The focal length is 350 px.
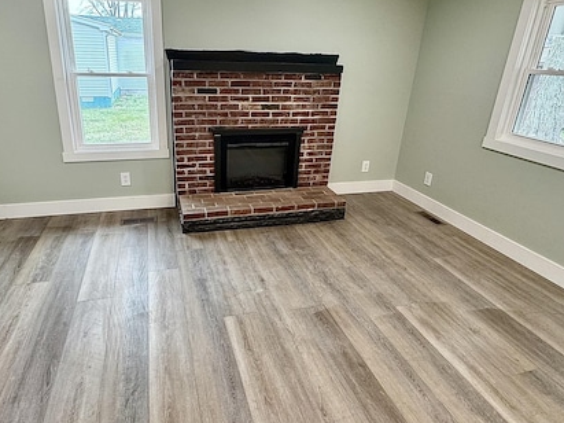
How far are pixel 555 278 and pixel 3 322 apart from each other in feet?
12.4

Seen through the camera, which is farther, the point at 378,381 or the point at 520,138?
the point at 520,138

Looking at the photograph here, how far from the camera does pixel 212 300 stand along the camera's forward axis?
2.30m

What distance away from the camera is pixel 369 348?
207cm

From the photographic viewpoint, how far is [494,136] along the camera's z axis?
126 inches

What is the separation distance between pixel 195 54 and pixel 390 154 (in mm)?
2584

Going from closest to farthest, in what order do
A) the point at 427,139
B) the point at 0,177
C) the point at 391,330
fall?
the point at 391,330 → the point at 0,177 → the point at 427,139

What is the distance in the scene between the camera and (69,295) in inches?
86.8

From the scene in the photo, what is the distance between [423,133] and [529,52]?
3.89 feet

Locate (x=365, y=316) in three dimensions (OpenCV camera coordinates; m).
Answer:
(0.50, 0.64, 2.31)

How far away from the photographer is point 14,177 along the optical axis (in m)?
2.95

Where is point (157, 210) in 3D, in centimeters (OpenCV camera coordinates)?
(-131, -2, 347)

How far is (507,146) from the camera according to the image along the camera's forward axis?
3090 millimetres

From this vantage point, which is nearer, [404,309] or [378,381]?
[378,381]

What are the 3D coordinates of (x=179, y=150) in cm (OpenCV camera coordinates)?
(-99, -59, 315)

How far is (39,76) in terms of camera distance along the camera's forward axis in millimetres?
2688

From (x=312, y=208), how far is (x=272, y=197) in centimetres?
40

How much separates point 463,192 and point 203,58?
2.76 meters

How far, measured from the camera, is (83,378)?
5.53 ft

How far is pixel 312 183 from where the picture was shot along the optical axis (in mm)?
3786

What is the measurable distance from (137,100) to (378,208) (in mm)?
2731

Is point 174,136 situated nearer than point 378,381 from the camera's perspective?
No

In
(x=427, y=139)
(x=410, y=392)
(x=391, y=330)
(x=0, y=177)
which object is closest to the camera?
(x=410, y=392)
